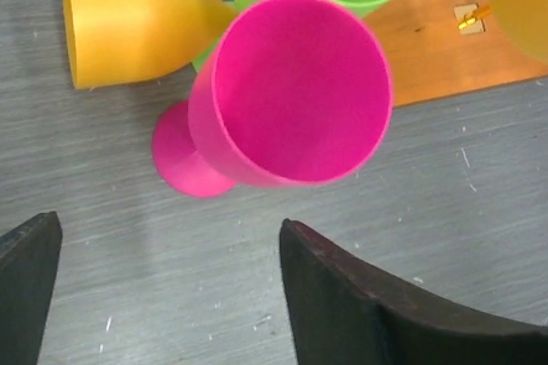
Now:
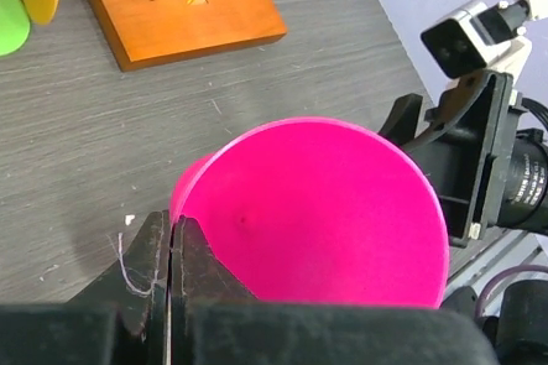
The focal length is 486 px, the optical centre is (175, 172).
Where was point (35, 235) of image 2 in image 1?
[255, 285]
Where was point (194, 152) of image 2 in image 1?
[429, 211]
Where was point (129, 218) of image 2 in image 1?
hidden
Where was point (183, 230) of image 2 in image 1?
on the gripper
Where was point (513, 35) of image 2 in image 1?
out of view
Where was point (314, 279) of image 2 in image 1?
out of view
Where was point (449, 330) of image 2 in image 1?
on the gripper
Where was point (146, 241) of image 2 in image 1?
on the gripper
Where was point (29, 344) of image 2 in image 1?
on the gripper
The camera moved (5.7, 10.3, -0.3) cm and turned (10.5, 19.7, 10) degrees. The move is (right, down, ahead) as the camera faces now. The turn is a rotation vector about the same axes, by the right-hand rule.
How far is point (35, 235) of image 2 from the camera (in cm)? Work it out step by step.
Same point in image 1: (255, 285)
Lens distortion: small
Corrected for the turn = (255, 285) rotated by (-10.5, -19.7, -10) degrees = (114, 382)
Disparity in y = 382 − 235 = 147 px
Pixels from centre = 382 − 172 = 210 px
Depth = (focal length × move down − pixels from centre × move ahead) ÷ disparity = (486 × 10.3 − 210 × (-0.3)) ÷ 147 = (5005.8 − (-63)) ÷ 147 = 5068.8 ÷ 147 = 34.5 cm
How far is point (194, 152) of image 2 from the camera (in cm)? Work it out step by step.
Same point in image 1: (429, 211)
Lens distortion: small
Corrected for the turn = (429, 211) rotated by (-10.5, -19.7, -10) degrees = (256, 266)
Disparity in y = 266 − 152 = 114 px
Pixels from centre = 266 − 172 = 94 px
Depth = (focal length × move down − pixels from centre × move ahead) ÷ disparity = (486 × 10.3 − 94 × (-0.3)) ÷ 114 = (5005.8 − (-28.2)) ÷ 114 = 5034 ÷ 114 = 44.2 cm
